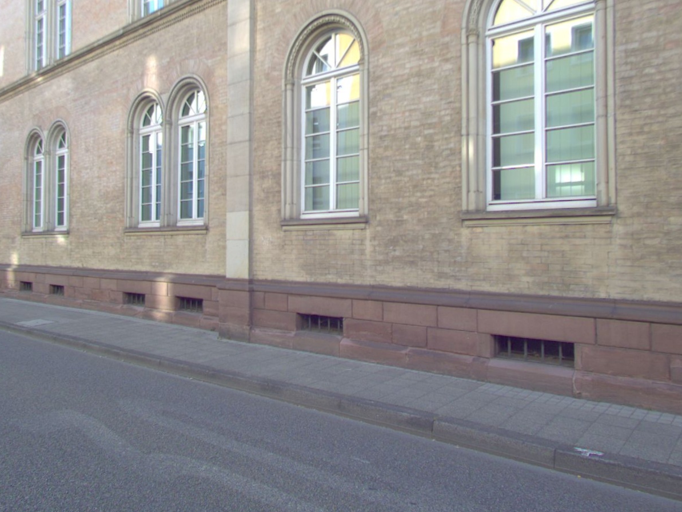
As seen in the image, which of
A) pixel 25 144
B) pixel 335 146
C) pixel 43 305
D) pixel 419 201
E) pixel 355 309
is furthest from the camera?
pixel 25 144

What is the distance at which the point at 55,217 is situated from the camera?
46.3ft

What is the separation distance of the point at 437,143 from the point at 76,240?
9595 mm

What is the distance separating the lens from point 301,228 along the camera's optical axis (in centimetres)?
810

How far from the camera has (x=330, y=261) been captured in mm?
7840

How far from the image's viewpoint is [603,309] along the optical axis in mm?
5741

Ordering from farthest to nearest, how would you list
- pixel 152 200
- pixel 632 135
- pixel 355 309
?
pixel 152 200 > pixel 355 309 > pixel 632 135

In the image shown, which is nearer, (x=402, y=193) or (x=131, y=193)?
(x=402, y=193)

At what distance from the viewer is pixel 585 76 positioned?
650cm

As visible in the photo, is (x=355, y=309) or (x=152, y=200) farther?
(x=152, y=200)

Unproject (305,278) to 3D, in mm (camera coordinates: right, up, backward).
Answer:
(-512, -315, -8139)

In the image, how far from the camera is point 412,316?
6.98m

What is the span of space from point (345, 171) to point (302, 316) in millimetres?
2175

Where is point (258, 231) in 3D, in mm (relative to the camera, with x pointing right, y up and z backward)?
(-1281, 358, -8712)

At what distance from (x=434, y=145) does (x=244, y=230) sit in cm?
333

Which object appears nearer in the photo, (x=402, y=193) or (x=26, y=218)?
(x=402, y=193)

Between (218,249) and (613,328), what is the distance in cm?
621

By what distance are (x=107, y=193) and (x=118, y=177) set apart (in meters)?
0.47

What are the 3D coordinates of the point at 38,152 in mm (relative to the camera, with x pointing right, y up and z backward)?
(-8430, 2788, -14997)

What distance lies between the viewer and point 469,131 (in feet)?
21.6

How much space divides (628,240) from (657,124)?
3.44 feet

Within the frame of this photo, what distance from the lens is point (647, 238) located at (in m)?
5.55

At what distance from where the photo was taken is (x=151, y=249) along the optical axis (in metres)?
11.0
